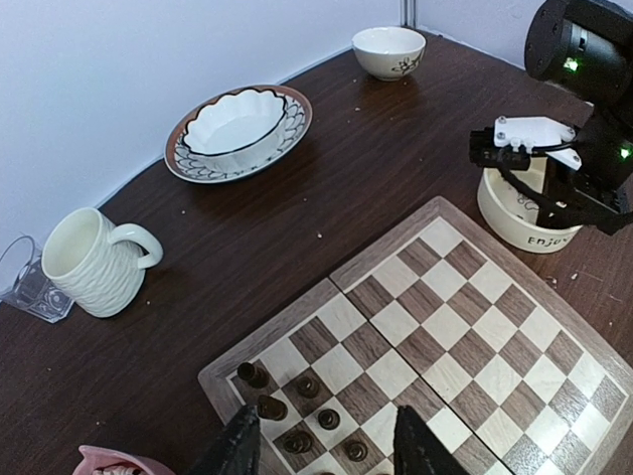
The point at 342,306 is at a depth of 27.5 centimetres.
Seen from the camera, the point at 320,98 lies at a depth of 50.0 centimetres.
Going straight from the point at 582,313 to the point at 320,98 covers 45.6 centimetres.
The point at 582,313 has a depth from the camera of 25.3 centimetres.
